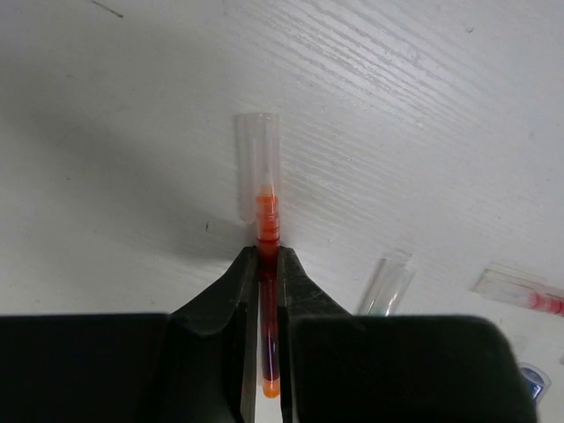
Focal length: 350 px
Operator: If I'm looking through this camera, how far away is pixel (x=239, y=34), in cm? Answer in JSON.
Robot: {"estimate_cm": 11.4}
Operator: If I'm looking through this camera, how far away is pixel (x=536, y=40), in cm? Answer in JSON.
Robot: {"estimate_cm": 13.1}
Operator: If I'm looking through this camera, how far away is pixel (x=77, y=64), in cm? Answer in JSON.
Robot: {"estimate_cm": 11.0}
